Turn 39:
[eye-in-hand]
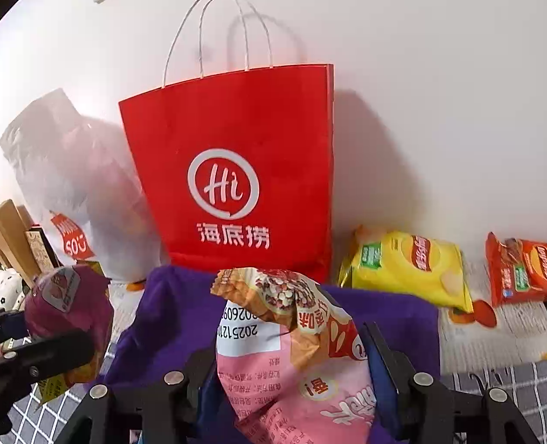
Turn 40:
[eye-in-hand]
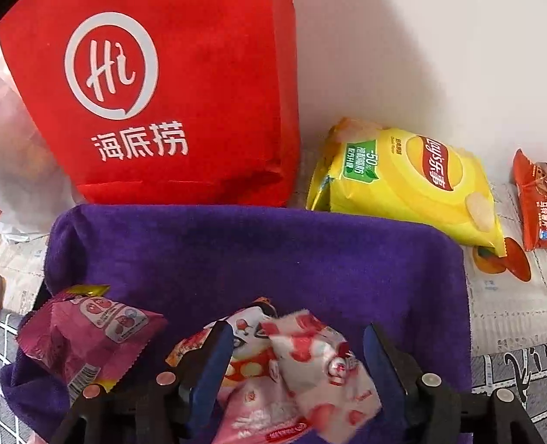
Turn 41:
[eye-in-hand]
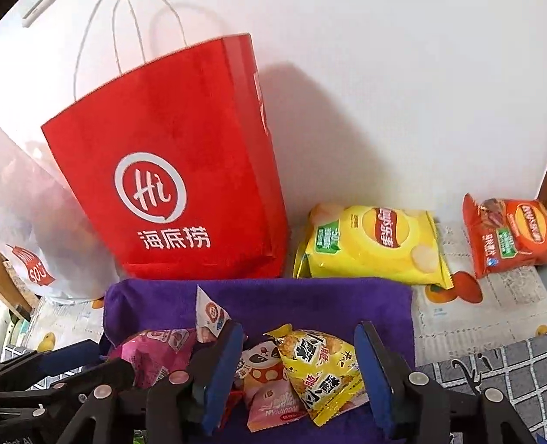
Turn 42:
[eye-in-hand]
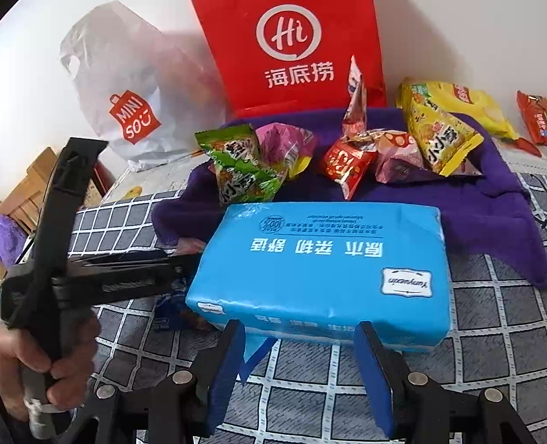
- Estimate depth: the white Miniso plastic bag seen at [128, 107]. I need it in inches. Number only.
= 14.4
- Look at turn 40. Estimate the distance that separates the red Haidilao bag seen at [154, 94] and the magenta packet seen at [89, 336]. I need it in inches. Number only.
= 5.9
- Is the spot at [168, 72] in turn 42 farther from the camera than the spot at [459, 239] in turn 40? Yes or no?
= Yes.
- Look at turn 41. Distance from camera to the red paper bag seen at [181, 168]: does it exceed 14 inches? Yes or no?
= No.
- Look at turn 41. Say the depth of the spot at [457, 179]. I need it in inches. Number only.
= 12.5
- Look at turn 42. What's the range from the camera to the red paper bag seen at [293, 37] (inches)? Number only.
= 11.3
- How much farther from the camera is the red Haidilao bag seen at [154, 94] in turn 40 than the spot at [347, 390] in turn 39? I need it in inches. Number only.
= 2.9
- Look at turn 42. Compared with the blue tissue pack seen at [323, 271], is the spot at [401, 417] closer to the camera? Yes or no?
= Yes.
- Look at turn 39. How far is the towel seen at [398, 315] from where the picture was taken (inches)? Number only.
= 10.5
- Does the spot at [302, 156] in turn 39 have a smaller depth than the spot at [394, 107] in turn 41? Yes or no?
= Yes.
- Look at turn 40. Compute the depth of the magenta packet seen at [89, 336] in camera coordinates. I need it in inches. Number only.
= 4.7
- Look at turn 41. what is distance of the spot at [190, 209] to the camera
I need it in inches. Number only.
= 10.0
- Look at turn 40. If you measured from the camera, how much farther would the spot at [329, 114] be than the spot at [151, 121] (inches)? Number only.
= 3.7
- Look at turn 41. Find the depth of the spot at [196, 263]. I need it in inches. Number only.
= 11.8
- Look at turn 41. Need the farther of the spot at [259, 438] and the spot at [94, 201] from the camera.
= spot at [94, 201]
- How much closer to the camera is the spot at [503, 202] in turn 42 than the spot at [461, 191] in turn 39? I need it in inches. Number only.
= 6.1
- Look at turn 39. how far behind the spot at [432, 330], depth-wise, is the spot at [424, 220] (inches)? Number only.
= 5.1
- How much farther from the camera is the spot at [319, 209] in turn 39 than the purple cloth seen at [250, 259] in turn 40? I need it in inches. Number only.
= 2.7
